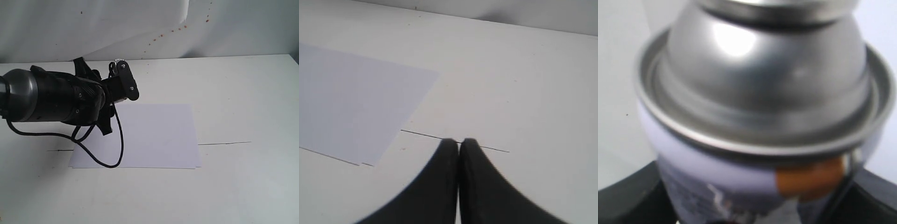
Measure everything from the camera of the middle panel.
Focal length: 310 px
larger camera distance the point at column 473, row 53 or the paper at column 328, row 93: The point at column 473, row 53
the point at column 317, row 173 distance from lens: 339 millimetres
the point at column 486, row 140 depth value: 389 millimetres
